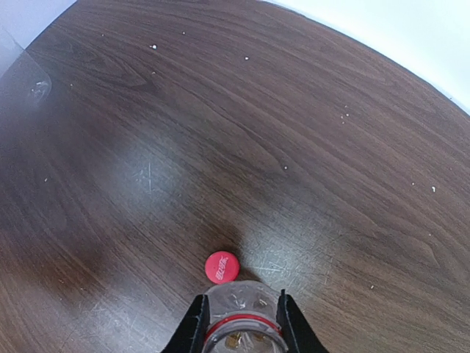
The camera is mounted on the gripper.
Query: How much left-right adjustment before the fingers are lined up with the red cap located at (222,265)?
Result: To be in line with the red cap located at (222,265), the fingertips should slide 1.6 centimeters left.
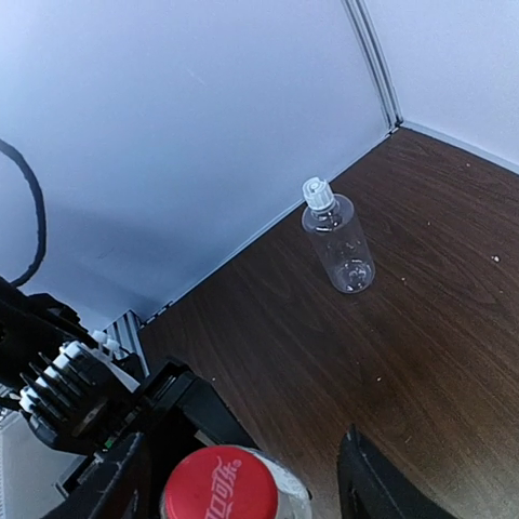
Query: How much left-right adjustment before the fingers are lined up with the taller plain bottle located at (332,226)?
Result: To be in line with the taller plain bottle located at (332,226), the fingertips should slide 11.0 centimeters right.
